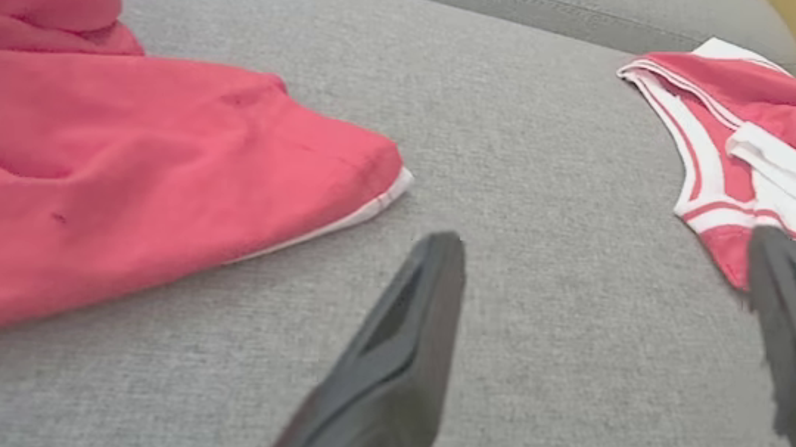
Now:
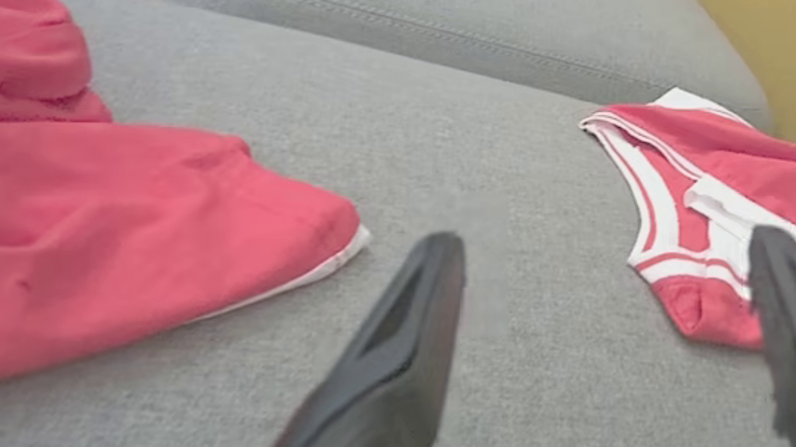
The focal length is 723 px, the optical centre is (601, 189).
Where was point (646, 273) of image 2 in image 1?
[693, 223]
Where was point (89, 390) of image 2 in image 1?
[129, 330]
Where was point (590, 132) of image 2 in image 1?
[629, 80]
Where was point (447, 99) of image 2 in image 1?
[482, 44]
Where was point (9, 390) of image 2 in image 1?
[47, 329]
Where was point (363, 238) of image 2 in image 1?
[405, 180]
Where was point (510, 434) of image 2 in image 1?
[563, 383]
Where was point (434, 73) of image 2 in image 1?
[467, 18]
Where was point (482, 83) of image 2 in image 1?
[517, 29]
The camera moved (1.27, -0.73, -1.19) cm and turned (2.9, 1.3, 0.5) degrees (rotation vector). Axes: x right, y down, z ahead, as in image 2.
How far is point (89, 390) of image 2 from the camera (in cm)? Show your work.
In image 1: (129, 330)
Lens distortion: too large to triangulate
Estimated depth ≈ 18.6 cm
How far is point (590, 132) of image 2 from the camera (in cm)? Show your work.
In image 1: (629, 80)
Lens distortion: small
Without the rotation = (629, 80) rotated by (-2.9, -1.3, -0.5) degrees = (612, 117)
Parallax in x = 612 - 590 = 22 px
Pixels from centre = 612 - 601 = 11 px
Depth = (focal length * move right - pixels from centre * move ahead) / parallax = (723 * 1.27 - 11 * (-1.19)) / 22 = (918.21 - (-13.09)) / 22 = 931.3 / 22 = 42.3 cm
